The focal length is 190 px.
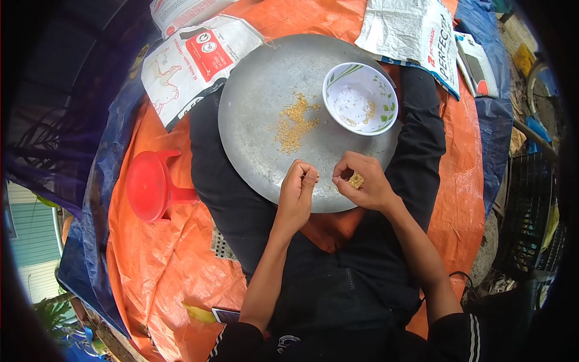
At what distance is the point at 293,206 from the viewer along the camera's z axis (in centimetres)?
29.5

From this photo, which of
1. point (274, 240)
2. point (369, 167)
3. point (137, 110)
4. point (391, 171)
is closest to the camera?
point (369, 167)

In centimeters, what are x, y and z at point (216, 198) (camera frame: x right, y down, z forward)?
(-15.8, 4.0, 38.7)

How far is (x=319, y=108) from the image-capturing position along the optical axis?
46.1cm

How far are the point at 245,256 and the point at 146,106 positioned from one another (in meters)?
0.78

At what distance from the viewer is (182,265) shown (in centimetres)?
54.9

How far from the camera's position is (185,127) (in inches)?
20.85

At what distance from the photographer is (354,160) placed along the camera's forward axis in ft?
0.94

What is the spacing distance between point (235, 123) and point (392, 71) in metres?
0.48

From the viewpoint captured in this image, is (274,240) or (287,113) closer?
(274,240)

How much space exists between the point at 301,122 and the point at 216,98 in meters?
0.25

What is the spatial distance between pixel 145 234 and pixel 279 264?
1.932 feet

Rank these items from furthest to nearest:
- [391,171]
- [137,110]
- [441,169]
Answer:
[137,110]
[441,169]
[391,171]

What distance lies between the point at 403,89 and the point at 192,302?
101.5 cm

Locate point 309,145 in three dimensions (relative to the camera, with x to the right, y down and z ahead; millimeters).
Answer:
(55, -88, 462)

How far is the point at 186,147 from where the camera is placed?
1.792 ft

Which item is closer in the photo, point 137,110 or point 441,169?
point 441,169

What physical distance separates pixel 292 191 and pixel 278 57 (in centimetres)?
39.4

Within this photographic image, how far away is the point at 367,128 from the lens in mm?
431

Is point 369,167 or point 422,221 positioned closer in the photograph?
point 369,167

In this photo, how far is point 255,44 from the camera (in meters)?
0.40

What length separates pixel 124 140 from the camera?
1.799 ft

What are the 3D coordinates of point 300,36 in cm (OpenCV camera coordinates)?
(3.7, -42.1, 42.0)
